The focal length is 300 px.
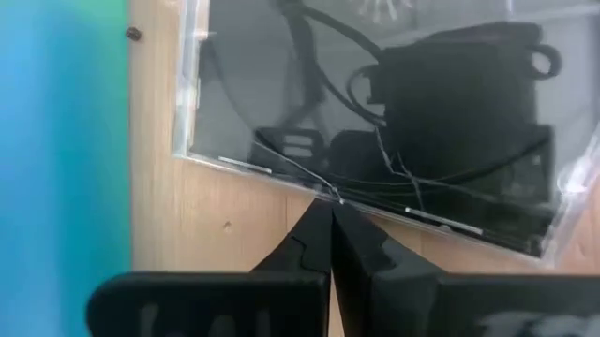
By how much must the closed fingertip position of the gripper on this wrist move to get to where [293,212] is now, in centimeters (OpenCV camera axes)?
(-1.2, -0.2, 0.1)

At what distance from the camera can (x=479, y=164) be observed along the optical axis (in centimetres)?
9.7

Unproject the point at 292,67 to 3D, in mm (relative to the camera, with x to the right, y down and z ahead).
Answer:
(-2, -38, 116)

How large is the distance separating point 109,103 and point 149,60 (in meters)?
0.03

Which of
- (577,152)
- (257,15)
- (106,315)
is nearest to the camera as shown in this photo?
(106,315)

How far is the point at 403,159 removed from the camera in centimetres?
10.4

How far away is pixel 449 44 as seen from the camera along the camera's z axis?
0.330ft

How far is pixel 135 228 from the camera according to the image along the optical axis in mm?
125

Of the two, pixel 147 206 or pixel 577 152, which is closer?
pixel 577 152

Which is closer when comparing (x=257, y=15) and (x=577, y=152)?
(x=577, y=152)

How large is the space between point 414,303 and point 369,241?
0.03 metres

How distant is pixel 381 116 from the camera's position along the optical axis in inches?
4.20

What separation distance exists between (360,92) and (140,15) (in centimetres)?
10.5

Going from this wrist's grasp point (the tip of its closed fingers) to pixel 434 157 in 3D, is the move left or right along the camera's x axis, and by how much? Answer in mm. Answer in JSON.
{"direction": "right", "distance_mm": 35}

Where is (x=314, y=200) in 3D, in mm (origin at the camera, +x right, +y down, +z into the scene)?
(5, 12, 104)

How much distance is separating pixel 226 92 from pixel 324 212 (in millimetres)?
64

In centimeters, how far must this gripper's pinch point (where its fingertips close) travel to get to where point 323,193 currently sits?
0.9

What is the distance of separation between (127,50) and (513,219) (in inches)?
6.50

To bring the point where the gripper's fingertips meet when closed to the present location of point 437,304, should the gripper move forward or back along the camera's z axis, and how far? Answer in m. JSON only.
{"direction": "back", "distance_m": 0.072}

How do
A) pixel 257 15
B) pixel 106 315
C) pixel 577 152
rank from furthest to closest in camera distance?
pixel 257 15 → pixel 577 152 → pixel 106 315

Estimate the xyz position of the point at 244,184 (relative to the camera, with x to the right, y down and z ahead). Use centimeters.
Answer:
(-2.1, 0.7, 11.5)

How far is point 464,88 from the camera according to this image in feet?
0.33

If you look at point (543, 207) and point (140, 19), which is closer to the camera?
point (543, 207)

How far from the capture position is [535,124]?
9.3 centimetres

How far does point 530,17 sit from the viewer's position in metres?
0.09

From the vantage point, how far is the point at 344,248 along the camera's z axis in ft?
0.26

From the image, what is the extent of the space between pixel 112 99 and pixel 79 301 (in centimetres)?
8.1
